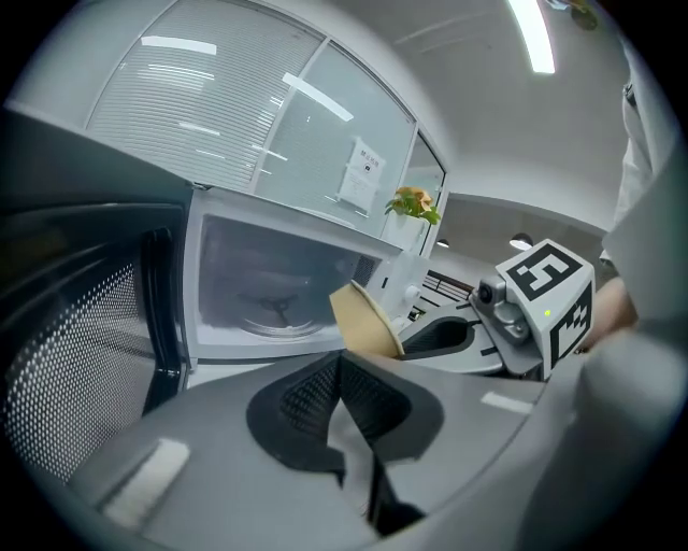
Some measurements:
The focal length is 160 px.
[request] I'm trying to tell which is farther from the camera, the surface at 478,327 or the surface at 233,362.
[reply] surface at 233,362
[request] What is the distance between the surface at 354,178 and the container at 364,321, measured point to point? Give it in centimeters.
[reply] 117.3
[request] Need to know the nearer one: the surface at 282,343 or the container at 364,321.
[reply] container at 364,321
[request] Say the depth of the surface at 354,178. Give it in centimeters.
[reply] 106.6
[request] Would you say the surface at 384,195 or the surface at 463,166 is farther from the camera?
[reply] surface at 463,166
